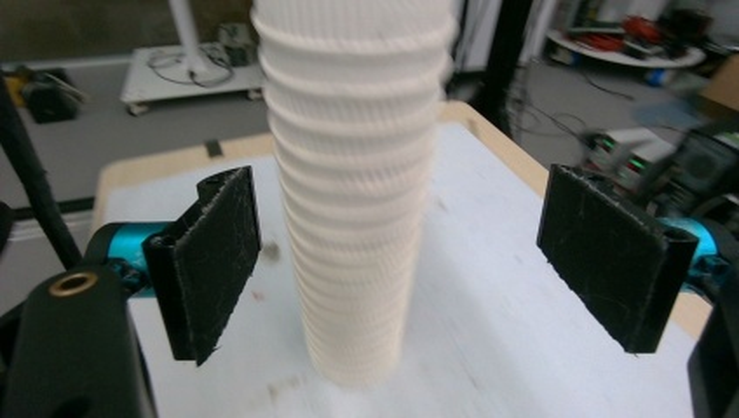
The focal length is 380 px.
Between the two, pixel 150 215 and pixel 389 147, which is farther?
pixel 150 215

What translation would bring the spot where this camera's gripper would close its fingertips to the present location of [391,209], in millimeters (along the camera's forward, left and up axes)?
(61, -1, 6)

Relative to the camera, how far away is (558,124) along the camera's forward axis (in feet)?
6.55

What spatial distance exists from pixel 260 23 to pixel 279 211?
1.084 ft

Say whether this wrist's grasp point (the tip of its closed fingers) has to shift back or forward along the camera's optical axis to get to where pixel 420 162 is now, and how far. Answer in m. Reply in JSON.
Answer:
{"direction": "forward", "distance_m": 0.054}

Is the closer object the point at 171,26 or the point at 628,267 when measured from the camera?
the point at 628,267

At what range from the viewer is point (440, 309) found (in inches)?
14.10

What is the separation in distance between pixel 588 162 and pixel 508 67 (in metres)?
0.73

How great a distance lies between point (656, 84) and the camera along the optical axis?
239.7 cm

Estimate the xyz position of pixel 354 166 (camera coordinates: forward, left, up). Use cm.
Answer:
(15.2, 0.6, 1.7)

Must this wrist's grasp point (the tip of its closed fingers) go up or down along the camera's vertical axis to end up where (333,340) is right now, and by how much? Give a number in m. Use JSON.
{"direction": "down", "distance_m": 0.082}

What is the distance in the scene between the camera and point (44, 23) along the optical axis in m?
2.03

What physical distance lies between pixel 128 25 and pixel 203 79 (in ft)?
2.26

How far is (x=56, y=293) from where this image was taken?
0.06 m

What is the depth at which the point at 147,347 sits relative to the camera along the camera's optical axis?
1.054 ft

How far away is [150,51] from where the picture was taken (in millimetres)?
2199

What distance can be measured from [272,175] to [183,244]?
0.44 meters

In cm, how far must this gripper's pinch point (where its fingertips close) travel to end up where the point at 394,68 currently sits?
5.6

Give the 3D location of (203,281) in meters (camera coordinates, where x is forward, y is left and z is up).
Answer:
(0.077, 0.034, -0.015)

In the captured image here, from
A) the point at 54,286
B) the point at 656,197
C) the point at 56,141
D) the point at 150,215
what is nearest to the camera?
the point at 54,286

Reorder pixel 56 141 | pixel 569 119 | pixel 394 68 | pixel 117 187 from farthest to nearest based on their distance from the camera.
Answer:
1. pixel 569 119
2. pixel 56 141
3. pixel 117 187
4. pixel 394 68

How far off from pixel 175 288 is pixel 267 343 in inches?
11.06

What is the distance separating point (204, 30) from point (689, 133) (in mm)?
2368

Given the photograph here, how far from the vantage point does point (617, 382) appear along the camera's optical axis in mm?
313

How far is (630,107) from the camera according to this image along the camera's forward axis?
2.18 m

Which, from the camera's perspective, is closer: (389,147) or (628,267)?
(628,267)

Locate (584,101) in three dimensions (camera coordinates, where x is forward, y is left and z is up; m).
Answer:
(2.194, -1.255, 0.621)
